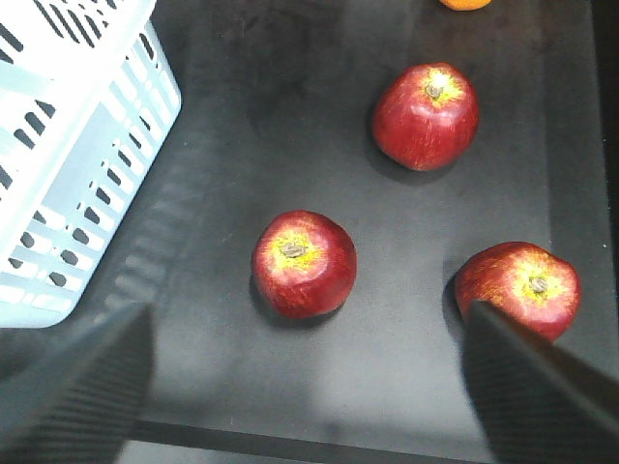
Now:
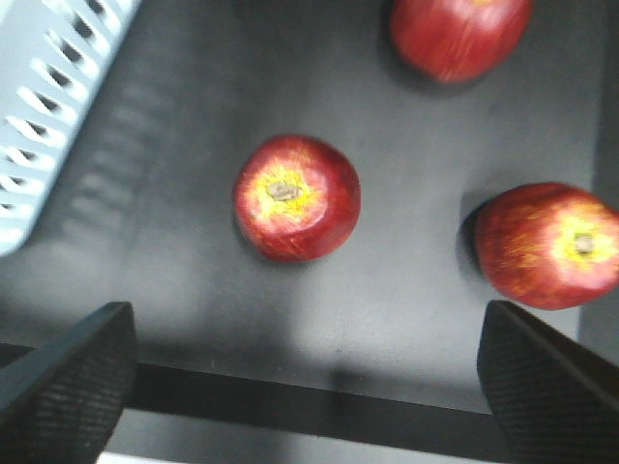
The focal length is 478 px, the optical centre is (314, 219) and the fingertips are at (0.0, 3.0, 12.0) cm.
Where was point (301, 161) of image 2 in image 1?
[306, 227]
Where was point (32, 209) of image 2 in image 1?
[81, 282]
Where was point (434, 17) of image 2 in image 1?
[404, 119]
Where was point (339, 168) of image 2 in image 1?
[338, 233]
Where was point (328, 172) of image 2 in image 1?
[328, 235]
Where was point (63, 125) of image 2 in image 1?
[113, 213]
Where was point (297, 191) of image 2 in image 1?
[304, 250]
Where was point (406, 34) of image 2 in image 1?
[384, 133]
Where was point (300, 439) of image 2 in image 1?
out of view
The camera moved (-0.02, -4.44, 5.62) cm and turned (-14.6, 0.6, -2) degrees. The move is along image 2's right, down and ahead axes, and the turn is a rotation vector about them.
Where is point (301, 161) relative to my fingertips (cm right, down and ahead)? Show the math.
In image 1: (306, 227)
Lens distortion: small
Without the rotation = (306, 227) rotated by (14.6, -0.6, 2) degrees = (303, 103)
Shift in y = 103 - 161 = -58 px
Pixels from centre = 103 - 219 = -116 px
Depth = (focal length * move down - pixels from centre * move ahead) / shift = (478 * (-4.44) - (-116) * 5.62) / (-58) = (-2122.32 - (-651.92)) / (-58) = -1470.4 / (-58) = 25.4 cm
Right of the camera = (x - centre x) * depth / focal length = (301 - 314) * 25.4 / 478 = -0.7 cm
Down from the camera = (y - centre y) * depth / focal length = (161 - 219) * 25.4 / 478 = -3.1 cm
From the fingertips = (right, down, depth) - fingertips = (-0.7, -3.1, 25.4) - (0.0, 3.0, 12.0) = (-0.7, -6.1, 13.4) cm
Between the fingers? no
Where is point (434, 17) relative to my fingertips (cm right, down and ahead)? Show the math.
In image 1: (404, 119)
Lens distortion: small
Without the rotation = (404, 119) rotated by (14.6, -0.6, 2) degrees = (413, -14)
Shift in y = -14 - 17 = -31 px
Pixels from centre = -14 - 219 = -233 px
Depth = (focal length * move down - pixels from centre * move ahead) / shift = (478 * (-4.44) - (-233) * 5.62) / (-31) = (-2122.32 - (-1309.46)) / (-31) = -812.86 / (-31) = 26.2 cm
Right of the camera = (x - centre x) * depth / focal length = (434 - 314) * 26.2 / 478 = 6.6 cm
Down from the camera = (y - centre y) * depth / focal length = (17 - 219) * 26.2 / 478 = -11.1 cm
From the fingertips = (right, down, depth) - fingertips = (6.6, -11.1, 26.2) - (0.0, 3.0, 12.0) = (6.6, -14.1, 14.2) cm
Between the fingers? no
